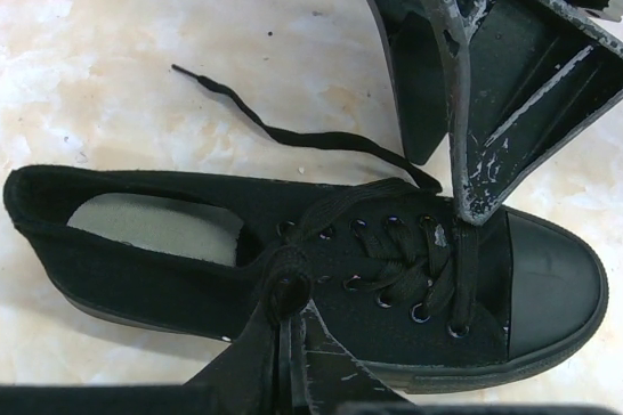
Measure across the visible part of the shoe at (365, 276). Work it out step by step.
Real size ≈ 24.9 cm
Opposite edges: (5, 190), (594, 331)
Apparent size = √((594 − 5)² + (331 − 190)²) = 606 px
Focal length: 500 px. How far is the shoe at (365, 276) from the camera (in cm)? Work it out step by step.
Distance = focal length × real size / apparent size = 500 × 24.9 / 606 = 20.5 cm
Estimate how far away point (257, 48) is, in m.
0.282
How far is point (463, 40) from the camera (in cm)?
15.8
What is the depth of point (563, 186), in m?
0.276
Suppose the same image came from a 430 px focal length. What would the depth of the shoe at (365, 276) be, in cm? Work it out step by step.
Distance = focal length × real size / apparent size = 430 × 24.9 / 606 = 17.7 cm
